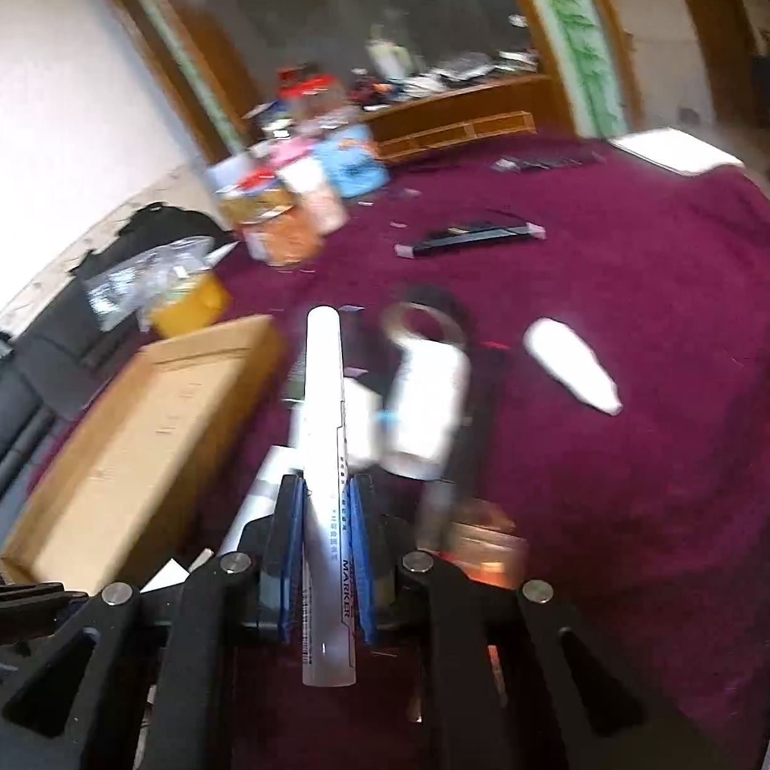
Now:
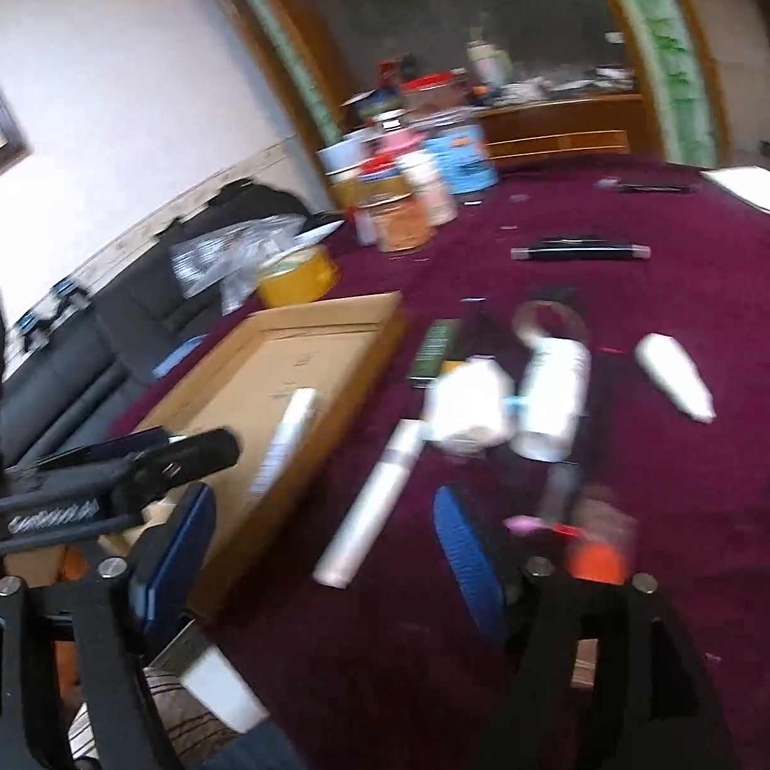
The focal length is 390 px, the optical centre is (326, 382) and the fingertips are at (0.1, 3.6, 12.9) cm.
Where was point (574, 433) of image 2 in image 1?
[448, 448]
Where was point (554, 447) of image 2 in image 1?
[426, 465]
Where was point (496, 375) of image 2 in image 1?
[364, 391]
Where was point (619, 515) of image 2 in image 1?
[504, 536]
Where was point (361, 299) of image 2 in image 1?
[236, 323]
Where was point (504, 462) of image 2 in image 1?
[376, 481]
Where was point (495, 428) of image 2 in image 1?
[360, 452]
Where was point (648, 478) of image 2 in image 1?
[542, 486]
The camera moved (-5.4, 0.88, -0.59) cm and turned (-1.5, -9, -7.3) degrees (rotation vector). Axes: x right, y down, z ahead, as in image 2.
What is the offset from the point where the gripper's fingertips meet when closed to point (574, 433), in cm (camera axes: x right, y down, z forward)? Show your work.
Match in image 1: (448, 448)
Lens distortion: too large to triangulate
Depth: about 19.5 cm
Right of the camera: about 14.6 cm
Down from the camera: about 3.0 cm
Offset = (right, down, depth) - fingertips = (14.6, 3.0, 19.5) - (0.1, 3.6, 12.9) = (14.5, -0.6, 6.6) cm
Between the fingers? no
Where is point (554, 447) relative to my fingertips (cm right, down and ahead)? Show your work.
Match in image 1: (426, 465)
Lens distortion: too large to triangulate
Depth: about 19.2 cm
Right of the camera: about 12.9 cm
Down from the camera: about 3.7 cm
Offset = (right, down, depth) - fingertips = (12.9, 3.7, 19.2) - (0.1, 3.6, 12.9) = (12.8, 0.1, 6.3) cm
Between the fingers? no
